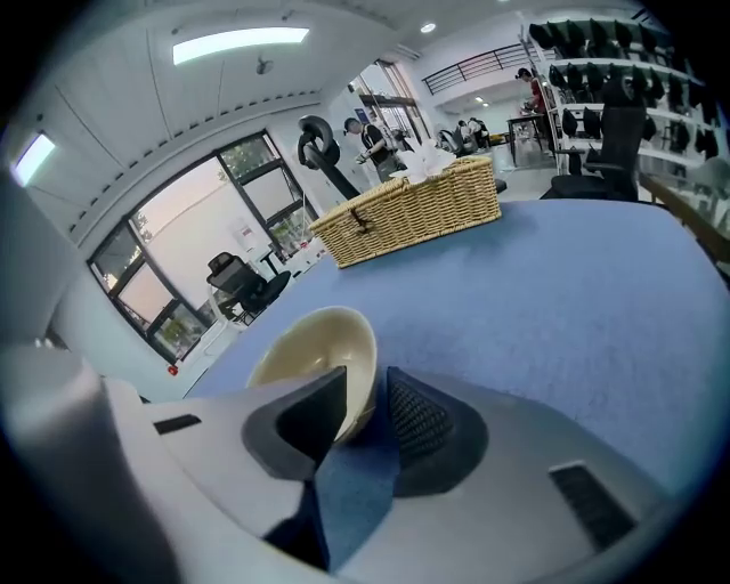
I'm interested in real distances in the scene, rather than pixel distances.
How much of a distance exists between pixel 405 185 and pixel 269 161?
3.490m

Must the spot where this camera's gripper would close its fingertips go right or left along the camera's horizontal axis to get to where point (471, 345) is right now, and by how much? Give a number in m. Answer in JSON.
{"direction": "right", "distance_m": 0.087}

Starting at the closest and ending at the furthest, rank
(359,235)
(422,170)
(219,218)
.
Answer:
(422,170) < (359,235) < (219,218)

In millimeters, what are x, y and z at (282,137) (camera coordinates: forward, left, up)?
(2209, 1478, 2572)

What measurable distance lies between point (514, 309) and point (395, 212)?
20.2 centimetres

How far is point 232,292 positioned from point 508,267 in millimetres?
2288

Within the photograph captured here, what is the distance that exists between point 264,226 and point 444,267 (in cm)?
313.8

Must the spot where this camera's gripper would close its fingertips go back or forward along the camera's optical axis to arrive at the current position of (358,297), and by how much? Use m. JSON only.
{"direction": "forward", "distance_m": 0.131}

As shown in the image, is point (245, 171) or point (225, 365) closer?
point (225, 365)

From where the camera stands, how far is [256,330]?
316 mm

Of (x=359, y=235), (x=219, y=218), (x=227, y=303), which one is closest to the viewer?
(x=359, y=235)

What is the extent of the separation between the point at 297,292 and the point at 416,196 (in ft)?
0.973

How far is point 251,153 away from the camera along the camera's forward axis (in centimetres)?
215.0

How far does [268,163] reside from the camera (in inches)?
93.73

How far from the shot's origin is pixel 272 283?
193.7 centimetres

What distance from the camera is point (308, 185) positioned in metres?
2.615

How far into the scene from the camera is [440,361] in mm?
120

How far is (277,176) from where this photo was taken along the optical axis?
2.543 m

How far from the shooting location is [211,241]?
2032 millimetres

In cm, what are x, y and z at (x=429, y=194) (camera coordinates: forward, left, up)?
(21.9, -8.7, 13.1)

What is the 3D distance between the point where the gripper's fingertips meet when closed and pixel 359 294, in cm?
14.1

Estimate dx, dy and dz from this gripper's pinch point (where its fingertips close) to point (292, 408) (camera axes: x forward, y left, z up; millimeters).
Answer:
(-48, 24, 3)

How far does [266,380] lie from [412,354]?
0.426 feet

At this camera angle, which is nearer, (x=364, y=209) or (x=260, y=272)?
(x=364, y=209)

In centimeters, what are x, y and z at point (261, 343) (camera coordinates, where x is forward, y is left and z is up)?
(26.4, 18.6, -10.0)

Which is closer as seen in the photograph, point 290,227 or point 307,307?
point 307,307

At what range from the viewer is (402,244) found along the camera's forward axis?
0.279 metres
